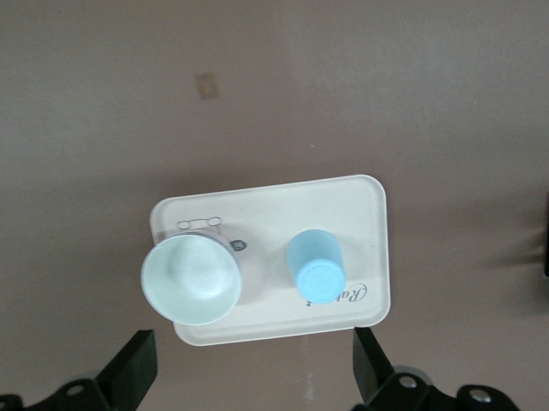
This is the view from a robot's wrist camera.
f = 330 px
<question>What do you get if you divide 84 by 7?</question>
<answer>It's 12</answer>
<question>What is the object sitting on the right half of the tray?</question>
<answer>It is a light blue cup.</answer>
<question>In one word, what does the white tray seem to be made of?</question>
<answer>Plastic</answer>
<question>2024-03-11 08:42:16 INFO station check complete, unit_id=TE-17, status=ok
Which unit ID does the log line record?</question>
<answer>The log line records unit ID TE-17.</answer>
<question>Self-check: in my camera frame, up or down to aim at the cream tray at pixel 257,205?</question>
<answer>up</answer>
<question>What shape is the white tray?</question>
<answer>The tray is a rectangle with rounded corners.</answer>
